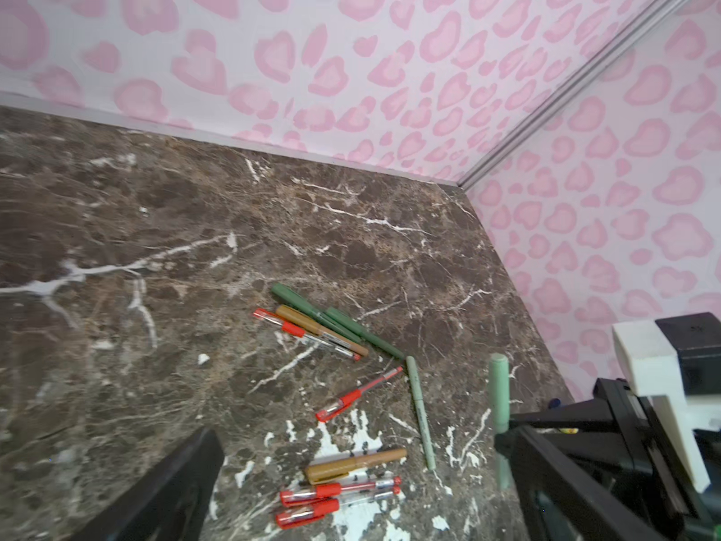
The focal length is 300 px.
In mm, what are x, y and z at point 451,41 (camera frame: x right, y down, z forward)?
(150, -353, 494)

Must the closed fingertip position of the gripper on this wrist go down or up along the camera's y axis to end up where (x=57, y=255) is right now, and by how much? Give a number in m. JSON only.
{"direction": "up", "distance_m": 0.063}

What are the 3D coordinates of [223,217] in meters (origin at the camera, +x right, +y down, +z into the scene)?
(-0.179, -0.065, 0.400)

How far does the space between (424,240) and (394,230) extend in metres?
0.085

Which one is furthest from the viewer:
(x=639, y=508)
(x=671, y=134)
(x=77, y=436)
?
(x=671, y=134)

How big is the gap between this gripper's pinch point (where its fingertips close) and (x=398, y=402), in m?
0.353

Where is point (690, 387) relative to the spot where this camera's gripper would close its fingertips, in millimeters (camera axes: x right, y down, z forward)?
(172, 7, 61)

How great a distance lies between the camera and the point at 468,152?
798 millimetres

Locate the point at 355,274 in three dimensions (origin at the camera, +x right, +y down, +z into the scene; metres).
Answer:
(-0.008, 0.006, 0.486)

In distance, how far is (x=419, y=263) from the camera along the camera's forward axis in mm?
596

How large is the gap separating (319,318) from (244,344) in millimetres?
99

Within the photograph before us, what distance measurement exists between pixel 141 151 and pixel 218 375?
27.7 centimetres

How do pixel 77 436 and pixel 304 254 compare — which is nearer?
pixel 77 436

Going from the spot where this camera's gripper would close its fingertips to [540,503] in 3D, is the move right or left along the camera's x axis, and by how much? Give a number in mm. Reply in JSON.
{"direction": "right", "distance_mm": 48}

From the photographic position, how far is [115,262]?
0.309m

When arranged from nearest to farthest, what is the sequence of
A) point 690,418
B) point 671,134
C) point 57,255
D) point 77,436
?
point 690,418, point 77,436, point 57,255, point 671,134

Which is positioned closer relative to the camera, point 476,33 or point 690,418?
point 690,418

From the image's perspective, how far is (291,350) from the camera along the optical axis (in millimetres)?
370

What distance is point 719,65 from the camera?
53.2cm

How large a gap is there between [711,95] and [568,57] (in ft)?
0.819

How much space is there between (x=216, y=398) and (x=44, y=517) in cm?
12.6

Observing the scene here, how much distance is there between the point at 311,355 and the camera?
0.382 meters

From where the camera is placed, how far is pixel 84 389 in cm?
25.4

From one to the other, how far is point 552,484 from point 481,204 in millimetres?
901

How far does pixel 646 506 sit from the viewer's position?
0.192 meters

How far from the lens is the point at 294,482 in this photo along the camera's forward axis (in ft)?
1.015

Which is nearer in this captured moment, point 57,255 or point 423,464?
point 57,255
